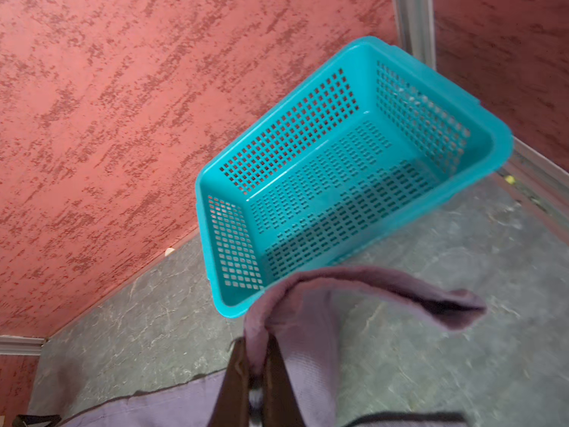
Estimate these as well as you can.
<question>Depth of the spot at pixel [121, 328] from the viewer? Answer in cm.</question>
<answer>It's about 55.6 centimeters away.</answer>
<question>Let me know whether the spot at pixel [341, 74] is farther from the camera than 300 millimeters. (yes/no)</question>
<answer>Yes</answer>
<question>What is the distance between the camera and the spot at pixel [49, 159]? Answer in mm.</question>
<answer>It's 347 millimeters away.</answer>
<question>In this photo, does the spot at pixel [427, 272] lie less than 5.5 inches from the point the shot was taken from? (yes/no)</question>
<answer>No</answer>
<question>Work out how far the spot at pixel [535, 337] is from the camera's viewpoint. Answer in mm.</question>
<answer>Roughly 276 millimeters.</answer>
